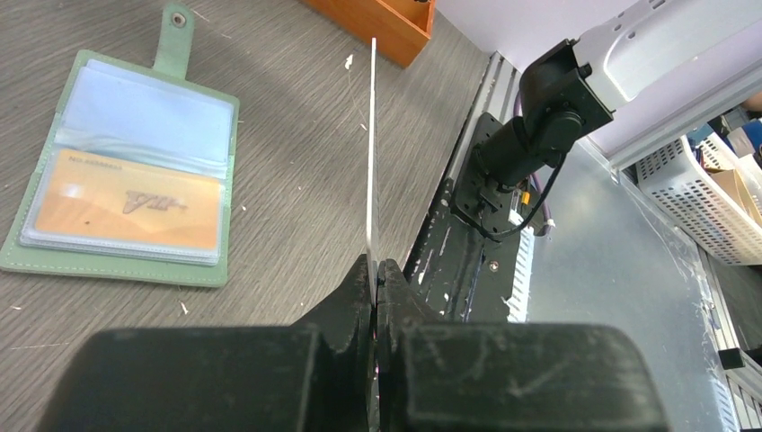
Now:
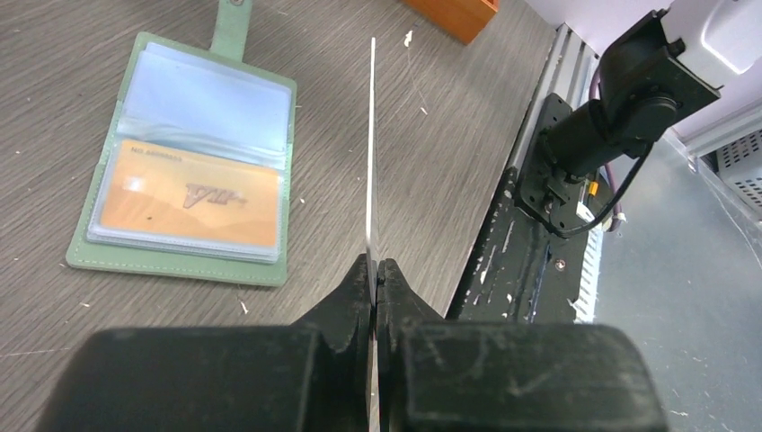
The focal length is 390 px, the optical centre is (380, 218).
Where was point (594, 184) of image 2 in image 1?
[526, 194]
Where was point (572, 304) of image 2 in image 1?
[506, 302]
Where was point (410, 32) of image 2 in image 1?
[350, 56]
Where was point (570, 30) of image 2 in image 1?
[502, 57]
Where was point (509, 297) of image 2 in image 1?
[446, 296]
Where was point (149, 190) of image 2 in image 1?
[87, 196]
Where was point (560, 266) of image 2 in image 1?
[493, 267]
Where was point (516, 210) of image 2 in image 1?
[452, 217]
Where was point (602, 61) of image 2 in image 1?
[522, 80]
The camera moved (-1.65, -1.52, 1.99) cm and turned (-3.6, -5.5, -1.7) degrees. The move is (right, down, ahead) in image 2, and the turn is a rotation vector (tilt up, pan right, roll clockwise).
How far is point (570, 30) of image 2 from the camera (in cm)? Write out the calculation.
In image 1: (502, 57)
Lens distortion: small
Corrected for the turn = (502, 57) rotated by (3.6, 5.5, 1.7) degrees = (554, 25)
Shift in x = 554 - 570 = -16 px
Pixels from centre = 554 - 380 = 174 px
Depth = (focal length * move right - pixels from centre * move ahead) / shift = (390 * (-1.65) - 174 * 1.99) / (-16) = (-643.5 - 346.26) / (-16) = -989.76 / (-16) = 61.9 cm
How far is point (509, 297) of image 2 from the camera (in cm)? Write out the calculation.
In image 1: (446, 296)
Lens distortion: small
Corrected for the turn = (446, 296) rotated by (3.6, 5.5, 1.7) degrees = (482, 275)
Shift in x = 482 - 509 = -27 px
Pixels from centre = 482 - 380 = 102 px
Depth = (focal length * move right - pixels from centre * move ahead) / shift = (390 * (-1.65) - 102 * 1.99) / (-27) = (-643.5 - 202.98) / (-27) = -846.48 / (-27) = 31.4 cm
